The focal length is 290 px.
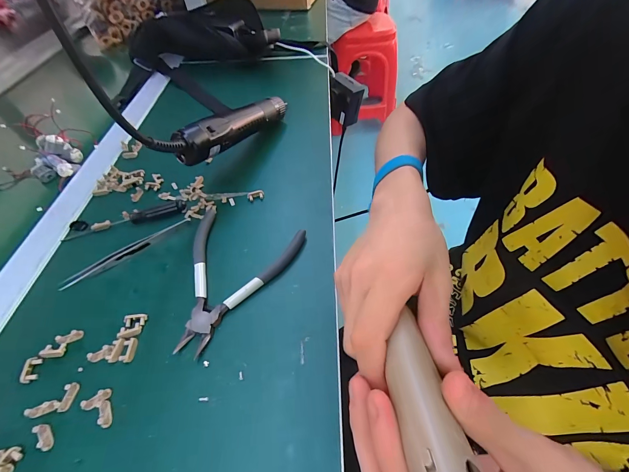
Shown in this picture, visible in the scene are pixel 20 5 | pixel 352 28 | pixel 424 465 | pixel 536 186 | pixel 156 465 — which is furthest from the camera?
pixel 352 28

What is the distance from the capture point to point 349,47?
4.280ft

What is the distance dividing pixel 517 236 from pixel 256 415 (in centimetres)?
25.0

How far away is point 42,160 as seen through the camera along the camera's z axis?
1.288 ft

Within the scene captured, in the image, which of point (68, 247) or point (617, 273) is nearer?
point (617, 273)

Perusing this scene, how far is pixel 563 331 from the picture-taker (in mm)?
235

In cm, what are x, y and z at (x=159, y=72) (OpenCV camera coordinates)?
(-29.5, -31.1, 55.2)

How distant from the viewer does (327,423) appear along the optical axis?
213 millimetres

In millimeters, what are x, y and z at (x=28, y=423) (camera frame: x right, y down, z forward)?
(-210, 138, 214)

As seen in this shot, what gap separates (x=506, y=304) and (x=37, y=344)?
16.26 inches

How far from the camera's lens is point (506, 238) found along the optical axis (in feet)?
0.817

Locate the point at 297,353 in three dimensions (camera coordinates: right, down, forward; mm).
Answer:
(-14, 97, 241)

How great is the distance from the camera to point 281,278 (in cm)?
28.2

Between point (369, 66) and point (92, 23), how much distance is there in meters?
1.393

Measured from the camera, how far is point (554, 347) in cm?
24.3

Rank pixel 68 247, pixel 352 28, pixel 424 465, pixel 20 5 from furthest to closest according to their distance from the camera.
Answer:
1. pixel 352 28
2. pixel 20 5
3. pixel 68 247
4. pixel 424 465

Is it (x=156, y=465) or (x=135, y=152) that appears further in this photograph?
(x=135, y=152)

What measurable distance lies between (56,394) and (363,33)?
5.190 ft

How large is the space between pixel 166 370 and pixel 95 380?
5.4cm

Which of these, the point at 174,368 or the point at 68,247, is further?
the point at 68,247

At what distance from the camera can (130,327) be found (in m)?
0.254

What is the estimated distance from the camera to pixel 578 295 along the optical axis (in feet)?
0.727

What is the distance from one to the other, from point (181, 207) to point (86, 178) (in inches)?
6.02
